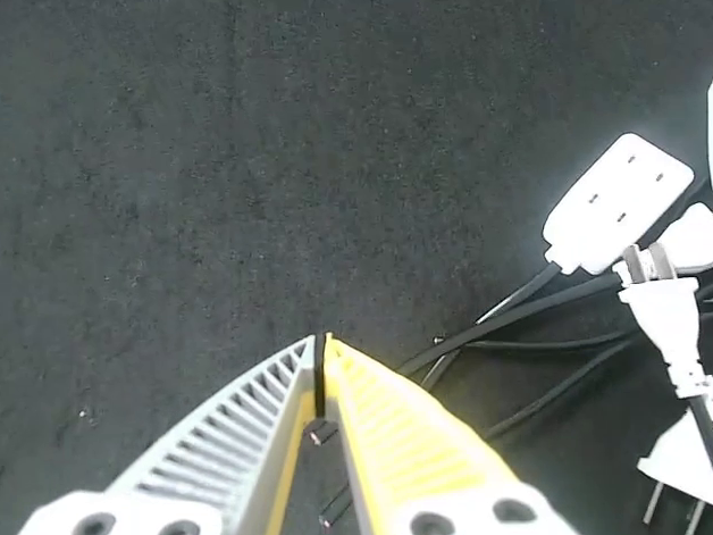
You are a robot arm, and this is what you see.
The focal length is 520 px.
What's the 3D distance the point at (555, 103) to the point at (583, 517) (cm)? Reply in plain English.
A string stretched from the point at (555, 103) to the point at (583, 517) would measure 15.7 cm.
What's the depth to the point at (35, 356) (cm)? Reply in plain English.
The image puts the point at (35, 356) at a depth of 22.7 cm.
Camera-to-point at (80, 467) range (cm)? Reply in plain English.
Looking through the camera, the point at (80, 467) is about 21.2 cm away.
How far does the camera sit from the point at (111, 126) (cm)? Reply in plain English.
Measured from the camera, the point at (111, 126) is 25.0 cm away.
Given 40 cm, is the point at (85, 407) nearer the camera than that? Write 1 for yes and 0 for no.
1
